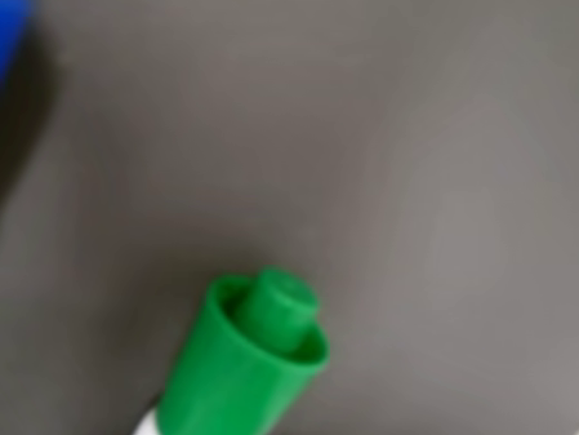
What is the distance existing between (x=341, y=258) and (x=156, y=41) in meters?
0.042

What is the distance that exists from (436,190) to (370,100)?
0.019 meters

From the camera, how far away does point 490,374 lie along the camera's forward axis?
0.098 m

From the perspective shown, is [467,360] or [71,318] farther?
[467,360]

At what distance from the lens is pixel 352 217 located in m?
0.072

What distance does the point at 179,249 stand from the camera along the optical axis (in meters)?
0.066

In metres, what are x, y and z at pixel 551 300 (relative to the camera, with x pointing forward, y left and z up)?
(0.092, -0.051, -0.016)

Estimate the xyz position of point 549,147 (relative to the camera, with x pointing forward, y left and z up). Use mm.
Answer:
(76, -41, 11)

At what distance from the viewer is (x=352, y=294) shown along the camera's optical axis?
7.9 cm

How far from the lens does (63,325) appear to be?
0.066 meters

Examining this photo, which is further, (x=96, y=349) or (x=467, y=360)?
(x=467, y=360)

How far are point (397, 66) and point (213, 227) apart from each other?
34 millimetres

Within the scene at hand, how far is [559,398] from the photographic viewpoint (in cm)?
10.7

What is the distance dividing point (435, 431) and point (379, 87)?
0.259 feet

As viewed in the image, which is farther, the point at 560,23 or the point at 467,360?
the point at 467,360

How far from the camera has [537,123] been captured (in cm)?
7.4

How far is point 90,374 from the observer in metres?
0.071

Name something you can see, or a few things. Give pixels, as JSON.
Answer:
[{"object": "green marker", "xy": [236, 374]}]
